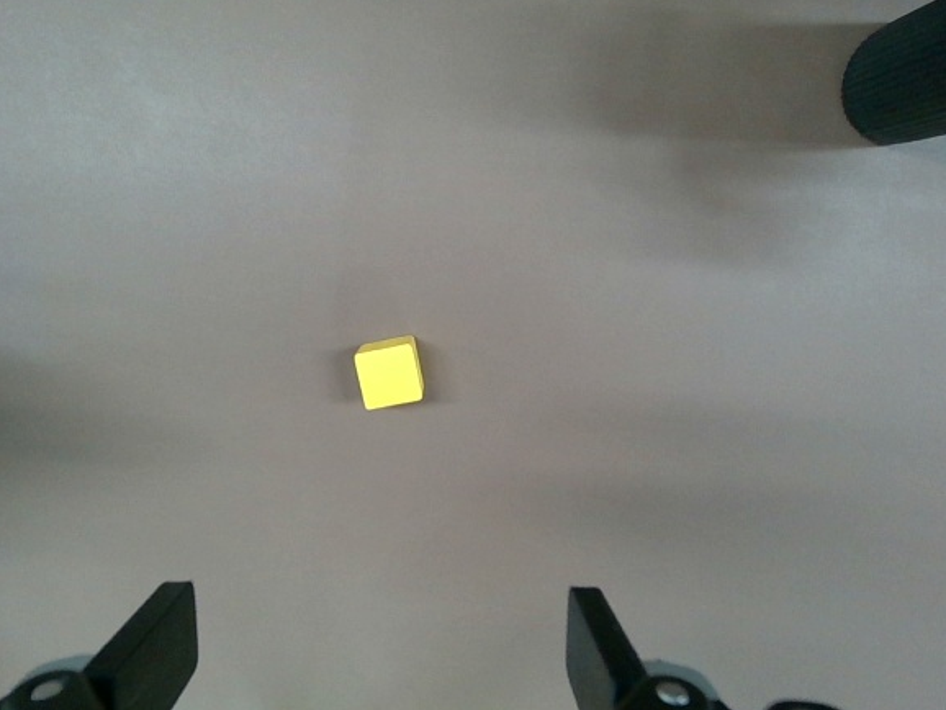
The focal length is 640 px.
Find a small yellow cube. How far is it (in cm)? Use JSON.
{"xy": [387, 365], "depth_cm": 52.5}
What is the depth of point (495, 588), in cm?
62.4
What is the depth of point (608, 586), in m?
0.622
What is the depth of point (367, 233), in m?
0.552
